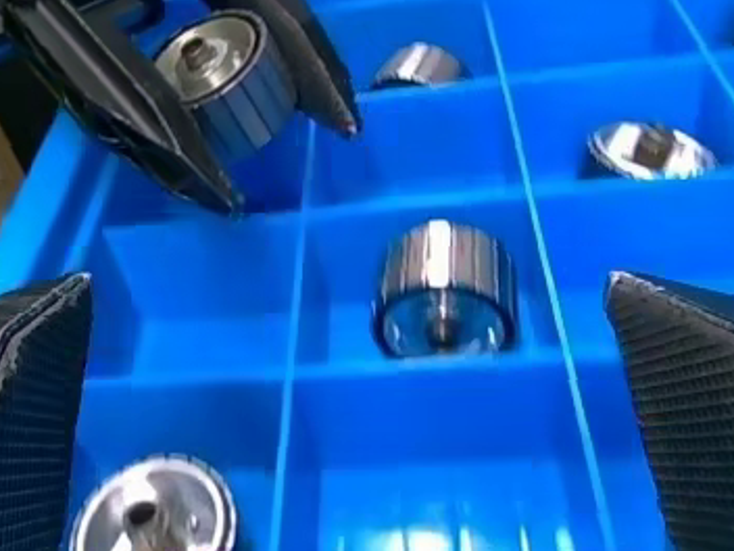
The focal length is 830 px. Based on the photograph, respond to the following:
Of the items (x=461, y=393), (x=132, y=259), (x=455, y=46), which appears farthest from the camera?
(x=455, y=46)

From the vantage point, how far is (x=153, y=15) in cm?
21.3

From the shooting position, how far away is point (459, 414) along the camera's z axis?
175mm

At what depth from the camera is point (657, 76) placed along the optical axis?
0.230 meters

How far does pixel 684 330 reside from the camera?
9.3 cm

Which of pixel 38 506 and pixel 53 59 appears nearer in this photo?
pixel 38 506

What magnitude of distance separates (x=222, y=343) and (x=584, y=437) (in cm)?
9.6

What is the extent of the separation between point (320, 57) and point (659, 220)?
9.1cm

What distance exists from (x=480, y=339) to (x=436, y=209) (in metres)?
0.033

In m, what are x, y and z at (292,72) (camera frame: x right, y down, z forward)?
(-0.019, -0.052, 0.207)

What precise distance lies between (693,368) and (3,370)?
0.230ft

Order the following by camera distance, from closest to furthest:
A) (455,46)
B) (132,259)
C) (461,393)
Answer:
(461,393) → (132,259) → (455,46)

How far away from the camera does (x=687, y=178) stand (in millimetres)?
198

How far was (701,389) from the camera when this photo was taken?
90mm

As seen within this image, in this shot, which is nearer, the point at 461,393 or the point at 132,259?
the point at 461,393

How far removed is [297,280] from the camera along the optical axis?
0.635 ft

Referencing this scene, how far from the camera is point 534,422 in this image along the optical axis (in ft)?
0.580

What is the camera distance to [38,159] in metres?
0.212

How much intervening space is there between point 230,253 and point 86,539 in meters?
0.079

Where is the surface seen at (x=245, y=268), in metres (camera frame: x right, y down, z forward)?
(-0.032, -0.002, 0.211)

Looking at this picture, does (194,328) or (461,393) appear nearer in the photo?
(461,393)

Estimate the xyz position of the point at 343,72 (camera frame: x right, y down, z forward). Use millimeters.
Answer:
(-6, -52, 207)

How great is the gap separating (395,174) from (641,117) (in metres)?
0.070
